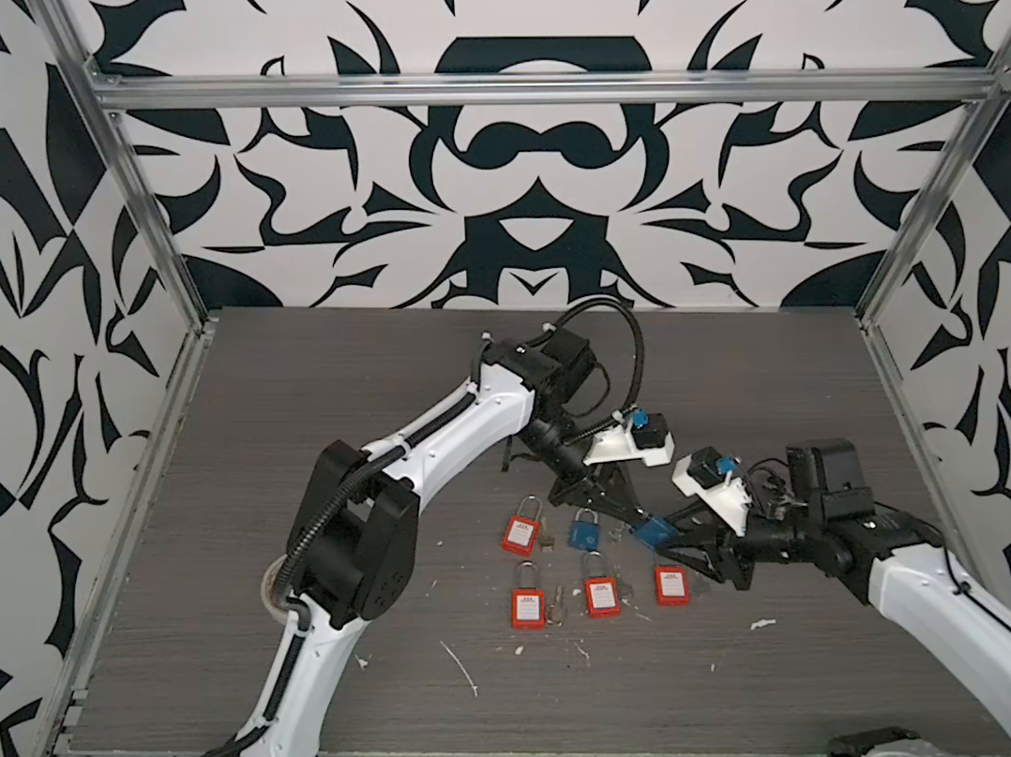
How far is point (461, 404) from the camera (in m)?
0.640
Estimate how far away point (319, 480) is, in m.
0.573
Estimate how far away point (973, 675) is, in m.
0.505
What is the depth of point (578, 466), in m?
0.776
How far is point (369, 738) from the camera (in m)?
0.813
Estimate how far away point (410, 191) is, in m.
1.109
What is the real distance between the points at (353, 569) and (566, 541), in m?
0.457
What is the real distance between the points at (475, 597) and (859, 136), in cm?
85.8
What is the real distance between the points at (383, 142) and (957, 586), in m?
0.888
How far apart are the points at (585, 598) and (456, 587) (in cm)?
16.8
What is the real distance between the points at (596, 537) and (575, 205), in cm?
52.2
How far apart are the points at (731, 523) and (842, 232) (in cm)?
67.7
